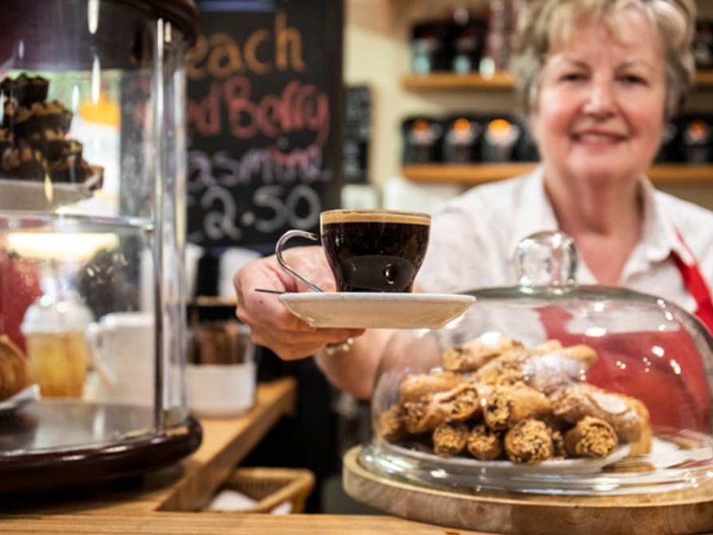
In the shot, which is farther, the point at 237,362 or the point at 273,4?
the point at 273,4

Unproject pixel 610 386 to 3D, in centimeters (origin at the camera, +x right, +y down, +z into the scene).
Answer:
(27, 12, 103)

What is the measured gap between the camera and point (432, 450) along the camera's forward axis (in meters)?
1.03

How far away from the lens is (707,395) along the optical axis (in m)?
1.12

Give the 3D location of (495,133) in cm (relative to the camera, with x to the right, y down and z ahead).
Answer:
(56, -54, 398)

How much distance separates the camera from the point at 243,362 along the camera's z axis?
2.17 meters

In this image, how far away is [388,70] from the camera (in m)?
4.38

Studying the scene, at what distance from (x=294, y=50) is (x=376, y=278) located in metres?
2.38

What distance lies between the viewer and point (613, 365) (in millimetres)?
1060

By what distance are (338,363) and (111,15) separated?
1.95ft

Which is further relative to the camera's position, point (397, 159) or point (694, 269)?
point (397, 159)

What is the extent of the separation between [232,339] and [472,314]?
3.48 feet

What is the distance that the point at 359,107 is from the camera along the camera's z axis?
4.32 meters

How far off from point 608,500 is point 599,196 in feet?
3.49

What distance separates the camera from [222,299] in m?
2.91

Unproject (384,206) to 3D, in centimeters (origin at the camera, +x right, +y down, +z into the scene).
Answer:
(12, -26, 422)

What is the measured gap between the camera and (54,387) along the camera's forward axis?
4.72 ft

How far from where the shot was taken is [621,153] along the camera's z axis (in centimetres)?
183

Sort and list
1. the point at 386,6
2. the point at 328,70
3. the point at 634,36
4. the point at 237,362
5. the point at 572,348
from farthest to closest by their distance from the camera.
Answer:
the point at 386,6 → the point at 328,70 → the point at 237,362 → the point at 634,36 → the point at 572,348

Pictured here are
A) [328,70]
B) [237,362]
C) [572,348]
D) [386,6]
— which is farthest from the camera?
[386,6]

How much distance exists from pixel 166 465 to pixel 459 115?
299cm

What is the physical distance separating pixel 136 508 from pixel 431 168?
3.07 metres

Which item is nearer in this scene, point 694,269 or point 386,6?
point 694,269
